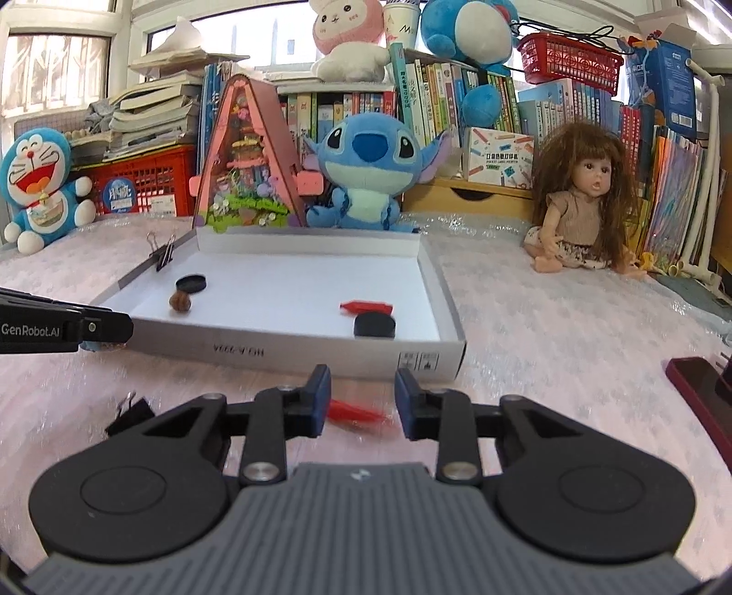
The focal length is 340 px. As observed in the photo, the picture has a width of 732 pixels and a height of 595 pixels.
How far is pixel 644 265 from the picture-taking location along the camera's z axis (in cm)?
48.6

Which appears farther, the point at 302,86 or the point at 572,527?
the point at 302,86

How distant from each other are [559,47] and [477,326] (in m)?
0.574

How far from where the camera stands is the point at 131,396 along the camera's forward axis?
187 millimetres

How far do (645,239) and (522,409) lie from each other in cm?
67.6

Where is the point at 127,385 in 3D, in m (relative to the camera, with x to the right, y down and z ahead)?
(-0.171, 0.068, 0.198)

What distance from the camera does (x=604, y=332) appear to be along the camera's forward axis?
0.288 metres

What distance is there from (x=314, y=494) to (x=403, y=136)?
0.463 meters

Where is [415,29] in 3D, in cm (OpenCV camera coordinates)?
(10.1, -49.8, 50.2)

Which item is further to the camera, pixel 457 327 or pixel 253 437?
pixel 457 327

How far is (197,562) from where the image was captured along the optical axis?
3.2 cm

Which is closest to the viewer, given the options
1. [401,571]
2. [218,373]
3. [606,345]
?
[401,571]

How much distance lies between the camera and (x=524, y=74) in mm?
561

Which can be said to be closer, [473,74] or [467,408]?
[467,408]

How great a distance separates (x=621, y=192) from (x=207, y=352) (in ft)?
1.857

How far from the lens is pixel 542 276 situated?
15.94 inches

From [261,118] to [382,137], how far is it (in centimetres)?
17.0

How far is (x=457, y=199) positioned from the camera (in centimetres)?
54.5

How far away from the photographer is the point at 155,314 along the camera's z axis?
276 mm

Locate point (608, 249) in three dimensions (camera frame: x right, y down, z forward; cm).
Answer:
(38.7, -6.6, 43.1)

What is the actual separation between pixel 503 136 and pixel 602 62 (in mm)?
305

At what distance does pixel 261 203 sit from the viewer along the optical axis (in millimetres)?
480

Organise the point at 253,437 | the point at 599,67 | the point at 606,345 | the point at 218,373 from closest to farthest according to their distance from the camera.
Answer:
the point at 253,437 < the point at 218,373 < the point at 606,345 < the point at 599,67
